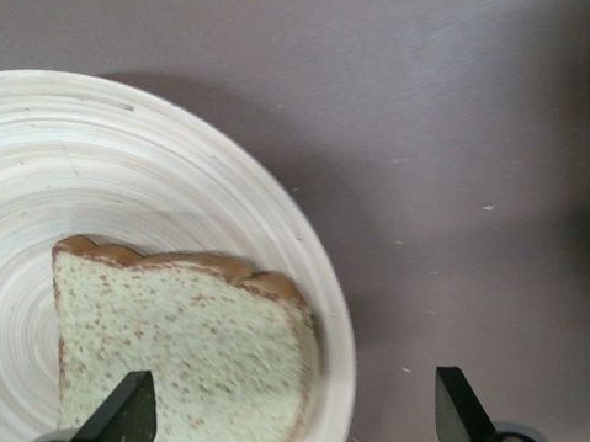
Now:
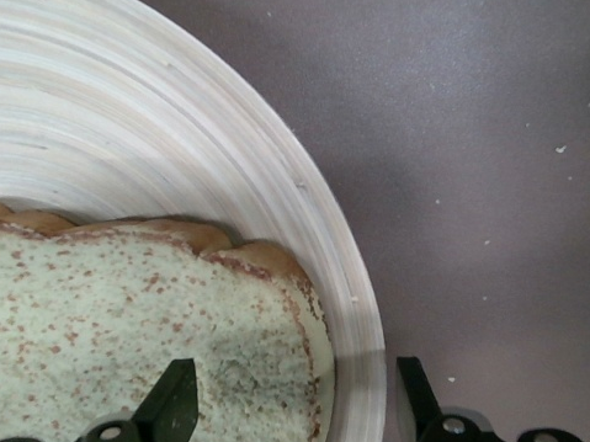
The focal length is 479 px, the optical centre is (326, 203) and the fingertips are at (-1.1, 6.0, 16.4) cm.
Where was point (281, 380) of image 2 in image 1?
[283, 368]
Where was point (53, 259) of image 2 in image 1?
[129, 281]
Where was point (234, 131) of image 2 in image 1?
[255, 200]
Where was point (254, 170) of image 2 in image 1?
[267, 225]
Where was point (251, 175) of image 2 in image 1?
[266, 228]
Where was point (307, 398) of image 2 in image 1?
[301, 380]
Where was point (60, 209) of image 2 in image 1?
[128, 243]
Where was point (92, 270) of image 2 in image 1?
[156, 290]
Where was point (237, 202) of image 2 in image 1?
[255, 244]
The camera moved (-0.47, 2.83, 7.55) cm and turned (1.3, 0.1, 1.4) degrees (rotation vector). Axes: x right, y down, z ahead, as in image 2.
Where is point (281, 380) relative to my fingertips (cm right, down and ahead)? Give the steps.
Match in image 1: (283, 368)
Lens distortion: small
Corrected for the turn = (283, 368) rotated by (-1.3, -0.1, -1.4) degrees = (286, 381)
Shift in x = 286 - 281 = 5 px, too small to triangulate
Depth by eye ~ 16.0 cm
Right of the camera = (x - centre x) * depth / focal length = (281 - 326) * 16.0 / 479 = -1.5 cm
Down from the camera = (y - centre y) * depth / focal length = (380 - 203) * 16.0 / 479 = 5.9 cm
From the fingertips = (right, down, depth) - fingertips = (-1.5, 5.9, 16.0) - (-1.1, 6.0, 16.4) = (-0.4, -0.1, -0.4) cm
Would the fingertips close on that exact spot? yes
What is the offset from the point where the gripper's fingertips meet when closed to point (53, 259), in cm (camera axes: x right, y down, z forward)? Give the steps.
Match in image 1: (129, 281)
Lens distortion: small
Corrected for the turn = (129, 281) rotated by (-1.3, -0.1, -1.4) degrees = (129, 297)
Shift in x = 129 - 53 = 76 px
Pixels from centre = 129 - 326 = -197 px
Depth = (focal length * move right - pixels from centre * move ahead) / shift = (479 * (-0.47) - (-197) * 7.55) / 76 = (-225.13 - (-1487.35)) / 76 = 1262.22 / 76 = 16.6 cm
Right of the camera = (x - centre x) * depth / focal length = (53 - 326) * 16.6 / 479 = -9.5 cm
Down from the camera = (y - centre y) * depth / focal length = (259 - 203) * 16.6 / 479 = 1.9 cm
From the fingertips = (right, down, depth) - fingertips = (-9.5, 1.9, 16.6) - (-1.1, 6.0, 16.4) = (-8.4, -4.1, 0.2) cm
Would the fingertips close on that exact spot? no
